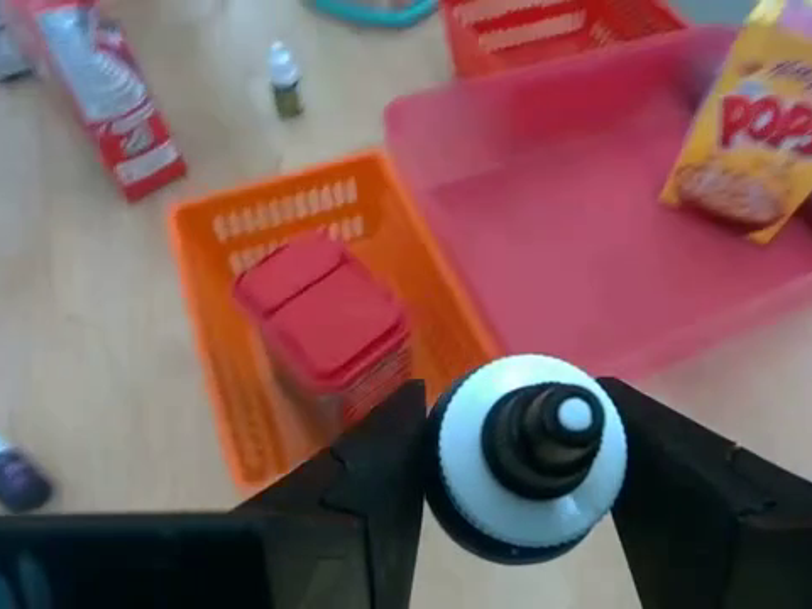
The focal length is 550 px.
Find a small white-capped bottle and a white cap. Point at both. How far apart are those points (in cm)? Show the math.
Small white-capped bottle: pixel (528, 449), depth ≈ 7.0 cm
White cap: pixel (469, 457), depth ≈ 7.8 cm
Gap across the image ≈ 0.8 cm
Depth gap = 7.8 − 7.0 = 0.8 cm
Distance = √(gap across the image² + depth gap²) = √(0.8² + 0.8²) = 1.1 cm
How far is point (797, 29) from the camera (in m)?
0.25
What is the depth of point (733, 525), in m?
0.06
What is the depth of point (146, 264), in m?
0.31
